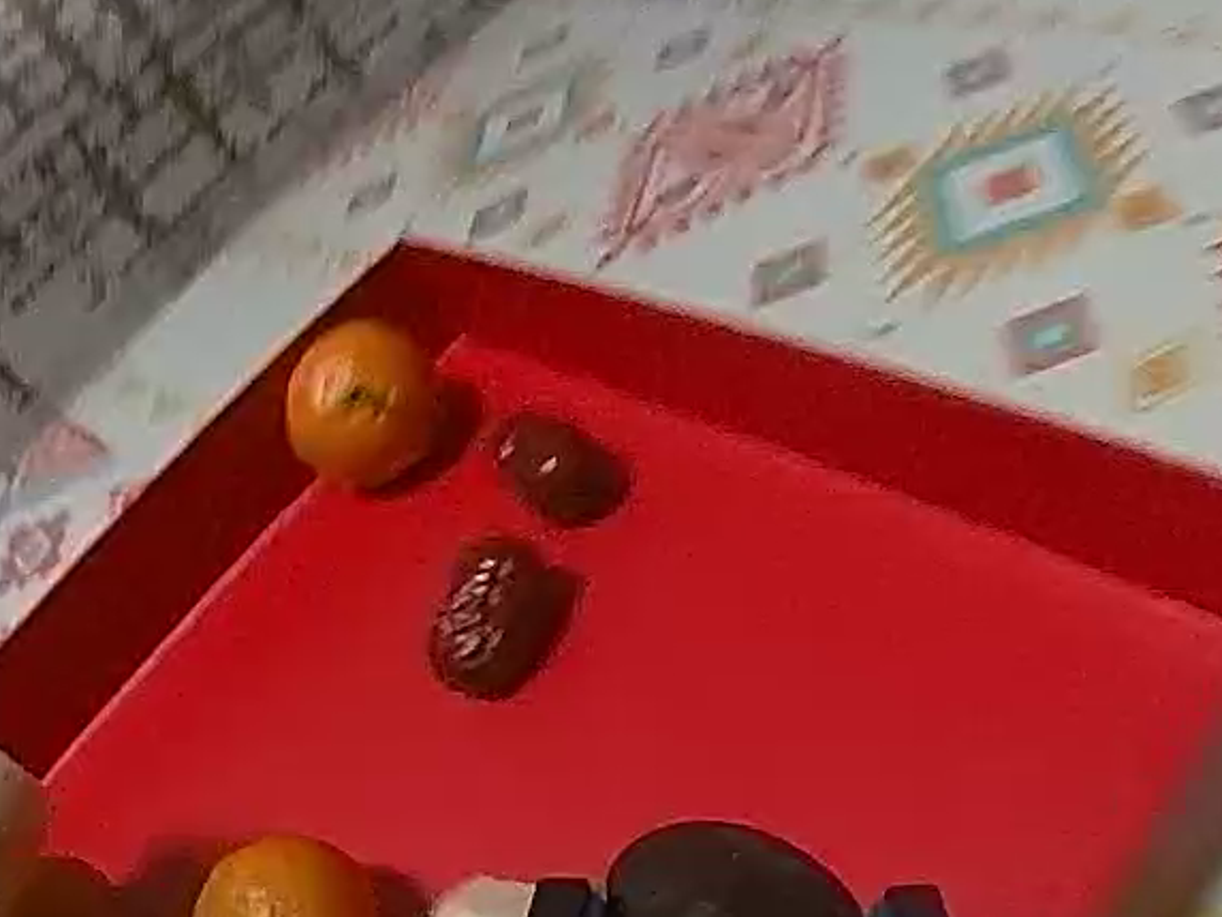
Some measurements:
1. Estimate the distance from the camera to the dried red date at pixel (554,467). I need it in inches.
I'd say 10.2 in.
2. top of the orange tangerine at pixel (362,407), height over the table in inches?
It reaches 1.4 in.
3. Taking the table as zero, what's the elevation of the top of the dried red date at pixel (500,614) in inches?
Its top is 0.8 in up.
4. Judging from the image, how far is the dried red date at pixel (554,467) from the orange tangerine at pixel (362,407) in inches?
Roughly 2.0 in.
